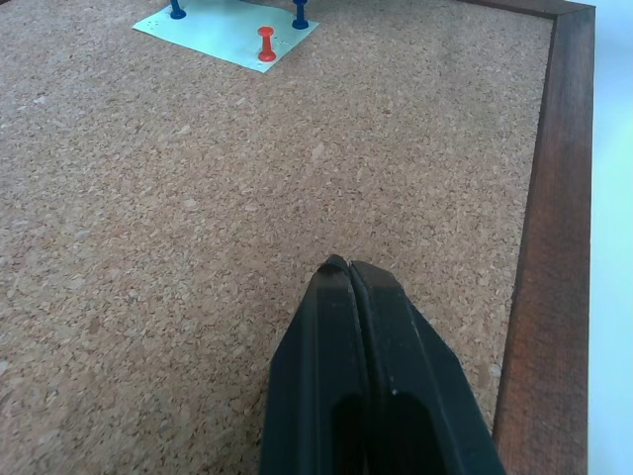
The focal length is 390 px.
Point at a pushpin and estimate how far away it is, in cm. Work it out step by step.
Location: (266, 42)
Opposite edges: (267, 26), (267, 62)
Size in pixels = 62 - 26 = 36 px
True size ~ 1.4 cm
Depth = focal length * true size / size in pixels = 390 * 1.4 / 36 = 15.2 cm
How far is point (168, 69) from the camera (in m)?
0.161
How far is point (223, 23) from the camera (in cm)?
18.5
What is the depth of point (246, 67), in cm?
16.3
